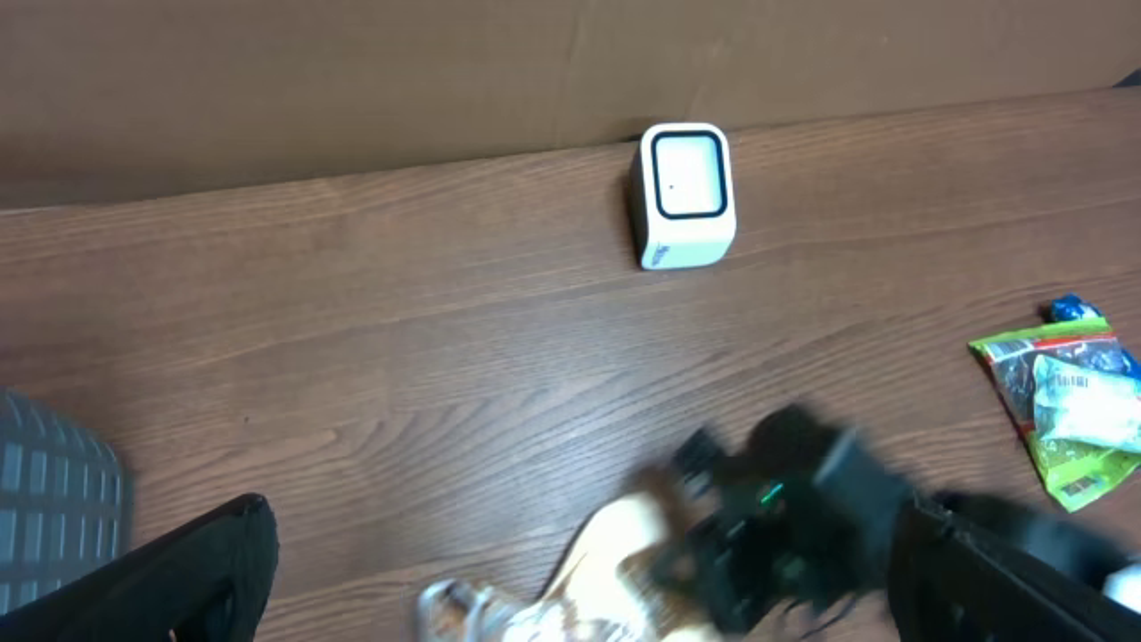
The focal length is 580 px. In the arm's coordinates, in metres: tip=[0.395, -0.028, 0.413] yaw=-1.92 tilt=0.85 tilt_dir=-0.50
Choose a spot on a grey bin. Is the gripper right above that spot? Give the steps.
Grey bin: pixel (65, 482)
Where the gripper would land: (488, 549)
Offset right in the picture ≈ -0.269 m
Offset up in the picture ≈ 0.035 m
Picture right, in the arm's axes = (cos(yaw), sin(yaw)) = (cos(-1.92), sin(-1.92)) = (-0.342, -0.940)
Picture up, in the arm's axes = (-sin(yaw), cos(yaw)) = (0.940, -0.342)
Move = offset right × picture right + offset up × picture up = -0.269 × (-0.342, -0.940) + 0.035 × (0.940, -0.342) = (0.125, 0.241) m
Goal = tip + move = (0.395, -0.028) + (0.125, 0.241) = (0.520, 0.213) m
Length of the move = √(0.125² + 0.241²) = 0.271 m
Lined up (within 0.02 m)? 0.271 ≥ 0.02, so no
